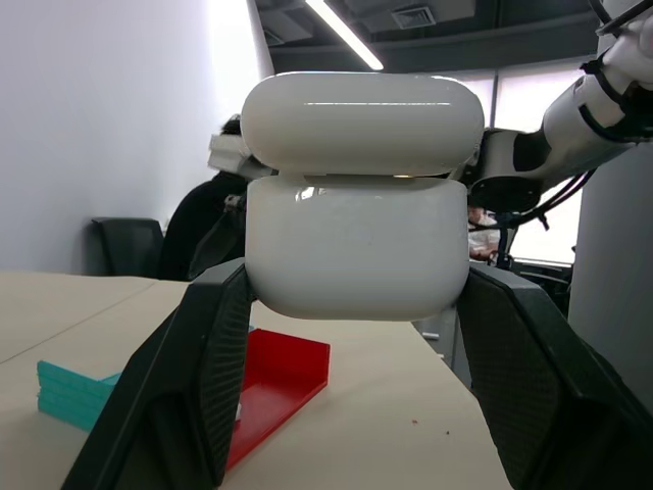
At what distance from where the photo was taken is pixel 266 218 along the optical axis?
8.9 cm

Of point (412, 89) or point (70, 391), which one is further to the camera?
point (70, 391)

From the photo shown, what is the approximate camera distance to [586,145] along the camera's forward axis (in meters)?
0.323

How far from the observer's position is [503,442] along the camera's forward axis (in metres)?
0.074

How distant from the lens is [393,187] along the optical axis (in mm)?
88

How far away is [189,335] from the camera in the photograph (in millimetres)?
65

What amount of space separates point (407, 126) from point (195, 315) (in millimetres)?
53

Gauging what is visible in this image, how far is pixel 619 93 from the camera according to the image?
0.290m

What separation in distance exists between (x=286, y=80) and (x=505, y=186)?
0.331m

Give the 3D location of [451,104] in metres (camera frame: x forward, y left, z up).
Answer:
(0.077, -0.024, 0.028)

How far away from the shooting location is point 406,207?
3.43 inches

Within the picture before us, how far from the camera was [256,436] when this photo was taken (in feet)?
0.904

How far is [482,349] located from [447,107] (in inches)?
1.97

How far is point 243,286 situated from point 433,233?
0.141ft

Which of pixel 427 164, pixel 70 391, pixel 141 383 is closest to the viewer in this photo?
pixel 141 383

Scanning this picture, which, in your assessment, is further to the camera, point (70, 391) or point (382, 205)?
point (70, 391)

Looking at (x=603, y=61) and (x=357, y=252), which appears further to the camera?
(x=603, y=61)

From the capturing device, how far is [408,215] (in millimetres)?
87

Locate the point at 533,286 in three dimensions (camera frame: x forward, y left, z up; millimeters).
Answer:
(77, -40, -8)

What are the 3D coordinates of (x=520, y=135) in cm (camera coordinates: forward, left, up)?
(36.1, -17.7, 10.1)

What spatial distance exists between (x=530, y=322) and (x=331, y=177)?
0.048 meters

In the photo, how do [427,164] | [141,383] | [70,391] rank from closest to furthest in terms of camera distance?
[141,383]
[427,164]
[70,391]

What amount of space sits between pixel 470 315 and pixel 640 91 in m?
0.300
